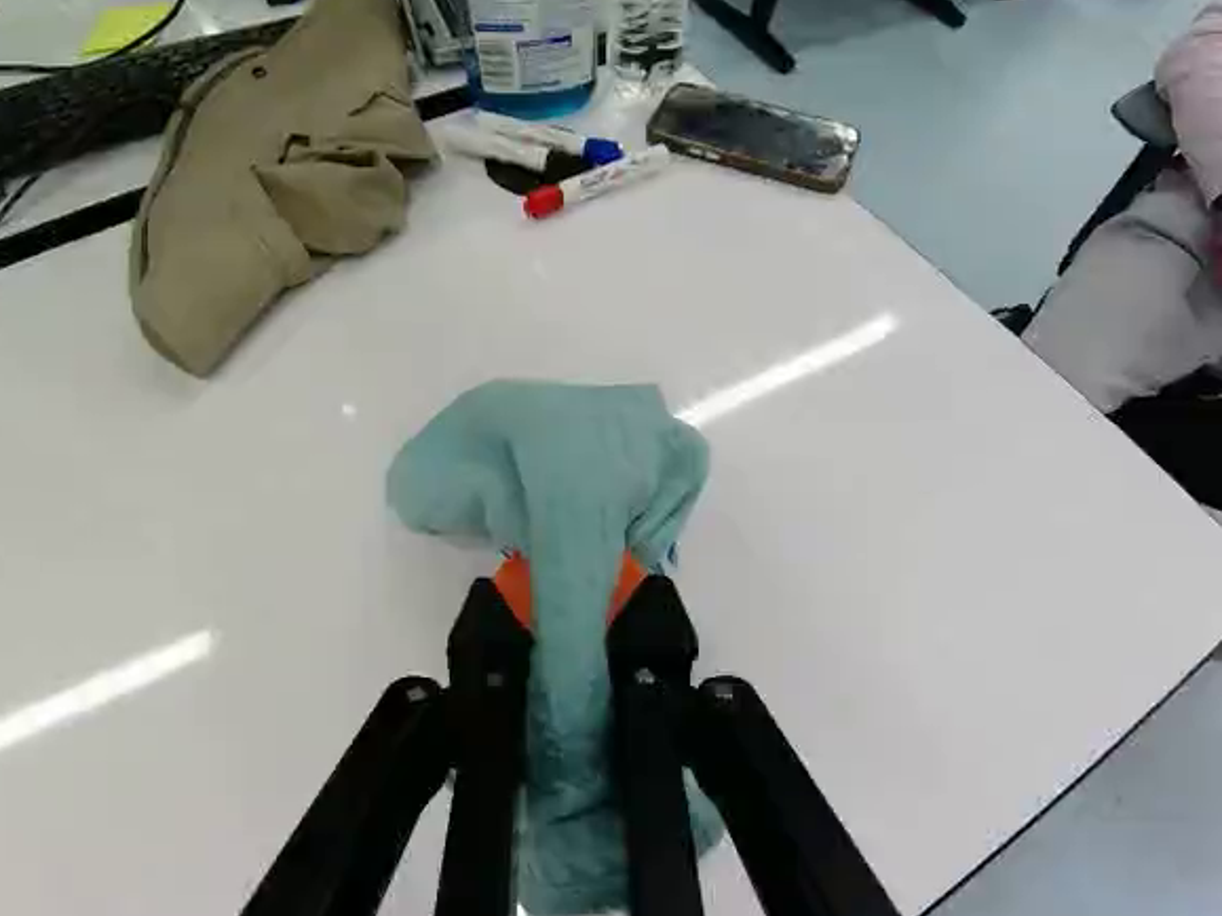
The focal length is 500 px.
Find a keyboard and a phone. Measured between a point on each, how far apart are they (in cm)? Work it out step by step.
Keyboard: at (89, 121), depth ≈ 38.5 cm
Phone: at (765, 140), depth ≈ 39.5 cm
Offset across the image ≈ 53.7 cm
Depth offset = 39.5 - 38.5 = 1.0 cm
Straight-line distance = √(offset across the image² + depth offset²) = √(53.7² + 1.0²) = 53.7 cm
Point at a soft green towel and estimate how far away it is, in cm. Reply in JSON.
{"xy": [562, 473], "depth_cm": 14.0}
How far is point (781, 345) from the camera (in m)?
0.323
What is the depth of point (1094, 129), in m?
1.735
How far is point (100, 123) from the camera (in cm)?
39.2
